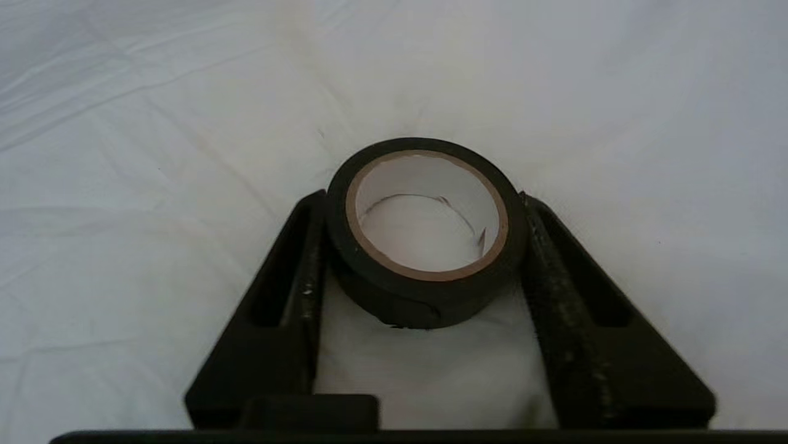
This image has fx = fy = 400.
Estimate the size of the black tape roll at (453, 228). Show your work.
Real size ≈ 4.9 cm
Opposite edges: (332, 243), (524, 220)
Apparent size = √((524 − 332)² + (243 − 220)²) = 193 px
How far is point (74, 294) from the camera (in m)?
0.107
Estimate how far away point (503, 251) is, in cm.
9.7
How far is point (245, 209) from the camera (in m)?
0.122
